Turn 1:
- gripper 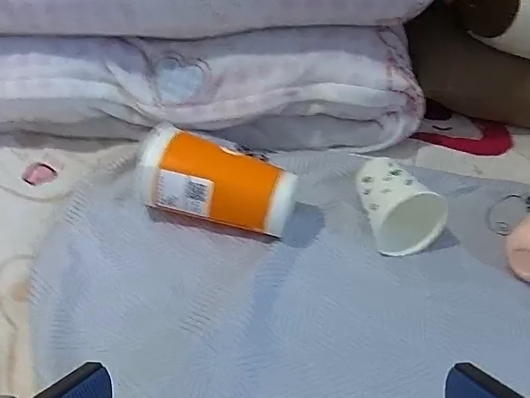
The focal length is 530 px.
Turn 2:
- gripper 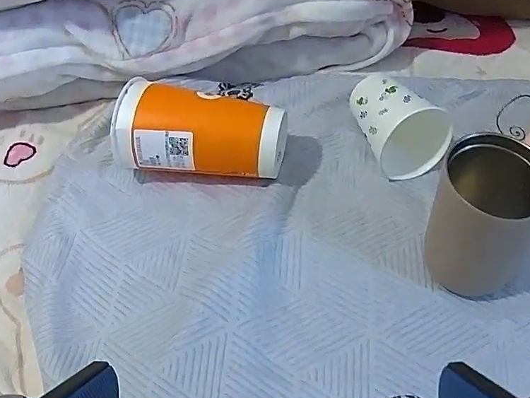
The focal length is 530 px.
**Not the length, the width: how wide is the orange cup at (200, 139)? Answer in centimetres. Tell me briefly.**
7.0 centimetres

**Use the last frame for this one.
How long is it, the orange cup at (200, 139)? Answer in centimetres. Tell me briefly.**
14.5 centimetres or so.

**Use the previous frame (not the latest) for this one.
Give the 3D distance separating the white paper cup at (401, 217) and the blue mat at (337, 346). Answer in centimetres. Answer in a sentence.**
I get 13.3 centimetres.

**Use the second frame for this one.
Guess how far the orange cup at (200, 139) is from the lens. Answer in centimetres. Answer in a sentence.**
The orange cup at (200, 139) sits about 41.4 centimetres away.

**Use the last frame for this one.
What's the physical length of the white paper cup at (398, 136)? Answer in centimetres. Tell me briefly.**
around 9.5 centimetres

